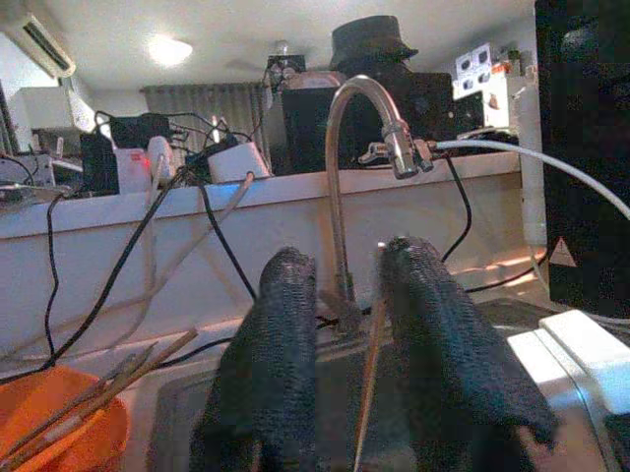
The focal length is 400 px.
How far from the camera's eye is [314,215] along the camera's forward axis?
1.874ft

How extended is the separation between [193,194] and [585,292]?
52.4cm

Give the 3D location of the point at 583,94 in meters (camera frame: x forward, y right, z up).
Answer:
(0.472, 0.318, 0.174)

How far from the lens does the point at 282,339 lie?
0.219ft

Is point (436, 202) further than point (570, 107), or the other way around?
point (436, 202)

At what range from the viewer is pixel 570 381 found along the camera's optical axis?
0.102 meters

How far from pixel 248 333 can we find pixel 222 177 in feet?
1.471

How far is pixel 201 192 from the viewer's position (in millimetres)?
498

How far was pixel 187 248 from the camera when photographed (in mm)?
509

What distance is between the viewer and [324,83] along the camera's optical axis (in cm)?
64.1

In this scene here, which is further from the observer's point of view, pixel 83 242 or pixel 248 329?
pixel 83 242

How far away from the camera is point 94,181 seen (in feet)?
1.681

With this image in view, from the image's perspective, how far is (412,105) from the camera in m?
0.634

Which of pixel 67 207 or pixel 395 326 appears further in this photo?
pixel 67 207

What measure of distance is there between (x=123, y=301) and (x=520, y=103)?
1.970 ft

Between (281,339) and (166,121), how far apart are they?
0.522m

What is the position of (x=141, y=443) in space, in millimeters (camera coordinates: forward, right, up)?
(366, -168, -193)
